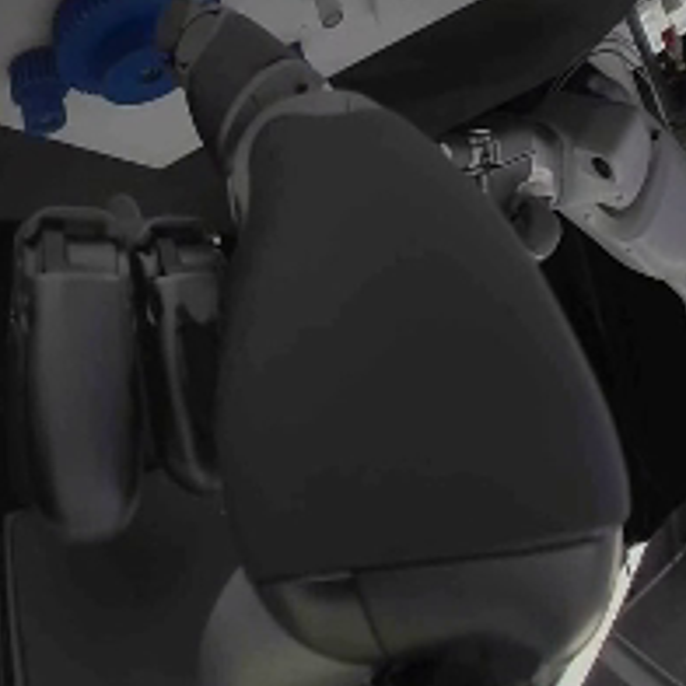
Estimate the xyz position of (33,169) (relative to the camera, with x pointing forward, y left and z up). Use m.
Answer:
(0.208, 0.166, 0.068)

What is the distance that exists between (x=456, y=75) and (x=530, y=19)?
0.263 ft

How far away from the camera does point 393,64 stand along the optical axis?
0.30m

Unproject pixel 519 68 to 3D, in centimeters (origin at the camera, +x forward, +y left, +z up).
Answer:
(45.6, -20.0, 22.2)

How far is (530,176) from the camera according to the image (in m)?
0.38

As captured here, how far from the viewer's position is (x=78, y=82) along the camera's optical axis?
12.9 centimetres

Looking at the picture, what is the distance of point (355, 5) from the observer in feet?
0.64

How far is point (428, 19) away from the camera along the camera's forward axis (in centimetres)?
24.4

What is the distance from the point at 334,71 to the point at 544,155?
217 millimetres

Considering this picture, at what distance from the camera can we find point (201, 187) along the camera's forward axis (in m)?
0.40

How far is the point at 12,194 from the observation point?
0.741ft

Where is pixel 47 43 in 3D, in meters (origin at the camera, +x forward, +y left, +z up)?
(0.121, 0.099, 0.077)

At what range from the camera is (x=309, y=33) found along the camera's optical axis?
0.666ft

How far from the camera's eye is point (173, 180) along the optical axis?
34.0cm
